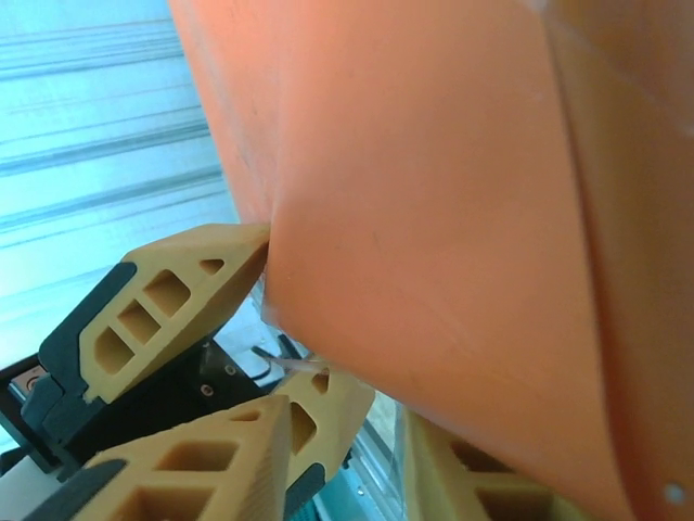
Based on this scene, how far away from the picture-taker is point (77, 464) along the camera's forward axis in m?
0.12

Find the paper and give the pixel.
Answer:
(434, 197)

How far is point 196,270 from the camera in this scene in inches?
4.45

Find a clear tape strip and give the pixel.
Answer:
(293, 365)

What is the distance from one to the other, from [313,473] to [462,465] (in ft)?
0.19

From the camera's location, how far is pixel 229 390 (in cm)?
16.6

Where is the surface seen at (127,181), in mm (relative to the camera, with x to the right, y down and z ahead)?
(-330, -116, 645)

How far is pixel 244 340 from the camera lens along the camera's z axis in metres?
0.83

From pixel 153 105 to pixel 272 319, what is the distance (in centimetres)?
61.9

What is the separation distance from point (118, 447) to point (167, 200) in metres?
0.67

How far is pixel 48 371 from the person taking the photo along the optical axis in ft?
0.39

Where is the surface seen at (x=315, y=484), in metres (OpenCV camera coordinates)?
(-0.008, 0.059, 0.110)

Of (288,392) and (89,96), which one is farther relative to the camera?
(89,96)

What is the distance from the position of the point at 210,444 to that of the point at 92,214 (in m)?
0.68

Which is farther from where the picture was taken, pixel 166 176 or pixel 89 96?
pixel 166 176

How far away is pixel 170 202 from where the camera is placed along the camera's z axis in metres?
0.68

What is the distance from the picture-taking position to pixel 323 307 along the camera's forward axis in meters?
0.08

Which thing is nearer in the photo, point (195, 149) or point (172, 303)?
point (172, 303)

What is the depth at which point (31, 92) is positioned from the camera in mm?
561
